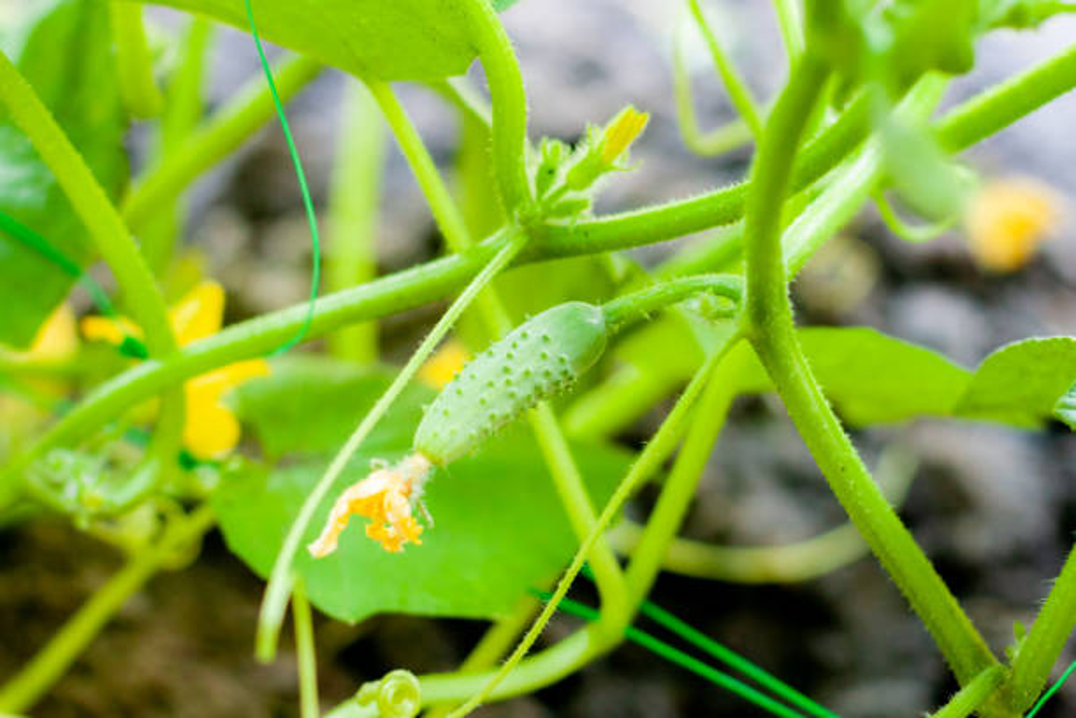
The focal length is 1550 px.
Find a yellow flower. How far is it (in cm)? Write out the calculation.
Location: (199, 389)
Endpoints: (169, 310), (238, 442)
Apparent span = sqrt((238 - 169)^2 + (442 - 310)^2) = 149 px
True span ≈ 4.0 cm
Depth = focal length * true span / apparent span = 1550 * 4.0 / 149 = 41.6 cm
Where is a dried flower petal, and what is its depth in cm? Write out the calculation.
Location: (380, 507)
Endpoints: (312, 555), (429, 467)
Apparent span = sqrt((429 - 312)^2 + (555 - 467)^2) = 146 px
True span ≈ 2.5 cm
Depth = focal length * true span / apparent span = 1550 * 2.5 / 146 = 26.5 cm
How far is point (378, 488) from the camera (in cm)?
25.8
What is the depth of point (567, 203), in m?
0.300
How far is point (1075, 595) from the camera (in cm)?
28.0
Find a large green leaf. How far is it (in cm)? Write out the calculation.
Location: (461, 504)
Endpoints: (225, 483), (574, 546)
Apparent span = sqrt((574 - 225)^2 + (546 - 483)^2) = 355 px
True span ≈ 8.1 cm
Depth = focal length * true span / apparent span = 1550 * 8.1 / 355 = 35.4 cm
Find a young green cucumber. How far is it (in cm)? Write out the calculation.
Location: (512, 379)
Endpoints: (415, 449), (603, 310)
Apparent span = sqrt((603 - 415)^2 + (449 - 310)^2) = 234 px
True span ≈ 3.9 cm
Depth = focal length * true span / apparent span = 1550 * 3.9 / 234 = 25.8 cm
